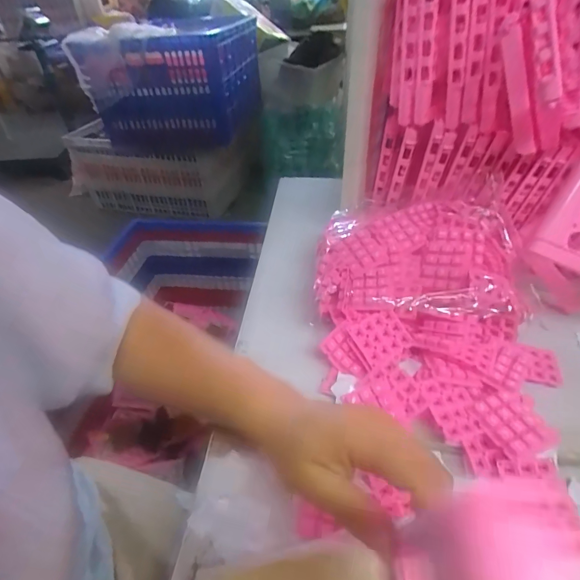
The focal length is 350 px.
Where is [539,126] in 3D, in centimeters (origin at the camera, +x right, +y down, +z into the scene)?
(27.4, -18.0, 38.7)

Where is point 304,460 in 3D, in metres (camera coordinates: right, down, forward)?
(0.009, 0.104, 0.210)

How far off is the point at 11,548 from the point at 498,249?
502 mm

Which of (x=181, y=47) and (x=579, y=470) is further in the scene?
(x=181, y=47)

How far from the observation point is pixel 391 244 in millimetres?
436

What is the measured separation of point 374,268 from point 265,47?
7.085 ft

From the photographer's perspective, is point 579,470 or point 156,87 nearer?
point 579,470

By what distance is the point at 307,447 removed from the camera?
214 millimetres

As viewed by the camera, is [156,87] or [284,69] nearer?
[156,87]

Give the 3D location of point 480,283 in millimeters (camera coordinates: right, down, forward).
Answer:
(210, -6, 387)

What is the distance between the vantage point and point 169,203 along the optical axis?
1976mm

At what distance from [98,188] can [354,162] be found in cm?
200.4

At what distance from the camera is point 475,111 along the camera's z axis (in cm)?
44.3

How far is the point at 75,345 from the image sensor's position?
0.254 metres

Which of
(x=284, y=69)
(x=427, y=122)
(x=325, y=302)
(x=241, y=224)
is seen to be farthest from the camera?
(x=284, y=69)

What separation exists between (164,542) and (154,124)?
1.679 m

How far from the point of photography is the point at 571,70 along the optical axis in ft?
1.150

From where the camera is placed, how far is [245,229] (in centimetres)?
112.5

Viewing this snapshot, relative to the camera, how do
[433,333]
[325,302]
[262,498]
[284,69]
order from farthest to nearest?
[284,69] > [325,302] > [433,333] > [262,498]

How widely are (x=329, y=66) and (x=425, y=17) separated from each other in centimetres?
158.2

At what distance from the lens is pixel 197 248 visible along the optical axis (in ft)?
3.979

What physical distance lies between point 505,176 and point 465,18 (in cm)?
18.9

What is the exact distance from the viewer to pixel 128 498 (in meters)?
0.369
